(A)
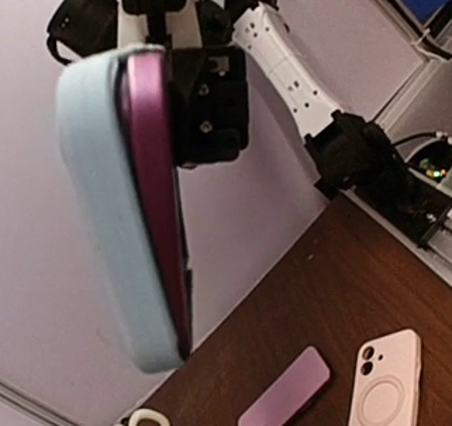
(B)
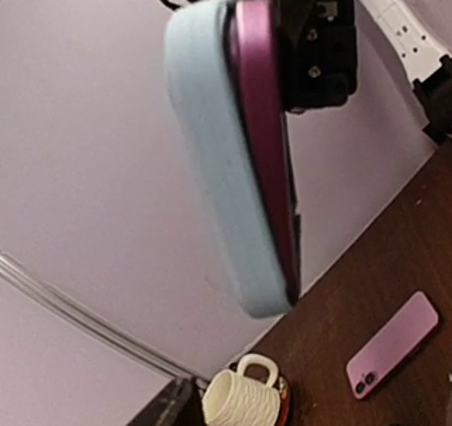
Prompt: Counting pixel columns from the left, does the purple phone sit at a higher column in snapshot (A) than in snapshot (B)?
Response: no

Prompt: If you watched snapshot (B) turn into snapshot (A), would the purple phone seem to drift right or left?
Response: left

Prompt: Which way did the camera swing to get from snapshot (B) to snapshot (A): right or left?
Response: right

